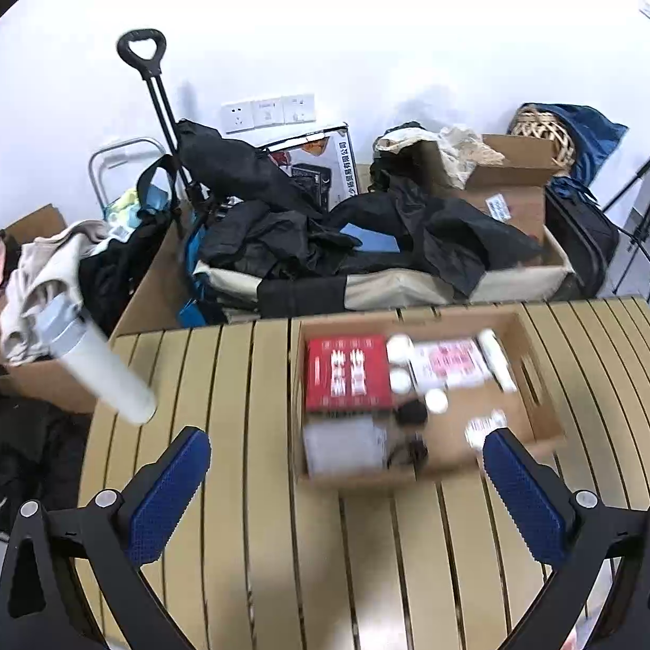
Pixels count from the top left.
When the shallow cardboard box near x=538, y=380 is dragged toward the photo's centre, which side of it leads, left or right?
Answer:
Left.
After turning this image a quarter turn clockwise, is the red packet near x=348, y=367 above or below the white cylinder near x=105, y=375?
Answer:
Below.
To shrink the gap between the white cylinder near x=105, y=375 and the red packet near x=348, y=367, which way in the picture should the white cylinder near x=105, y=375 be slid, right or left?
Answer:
Right.
